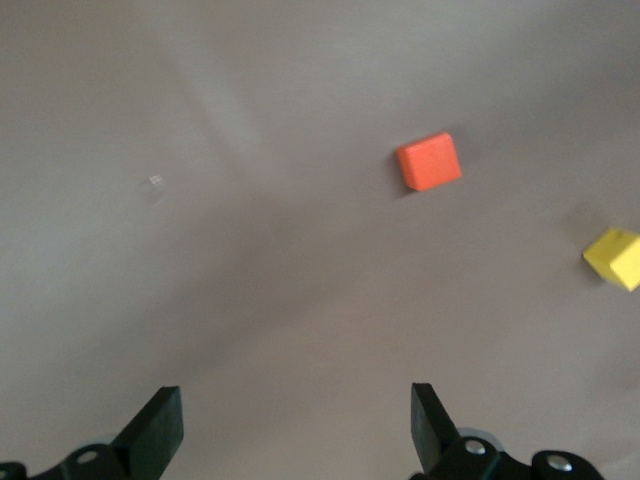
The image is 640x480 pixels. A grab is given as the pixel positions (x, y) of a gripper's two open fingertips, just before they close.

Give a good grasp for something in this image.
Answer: [[402, 189], [446, 131]]

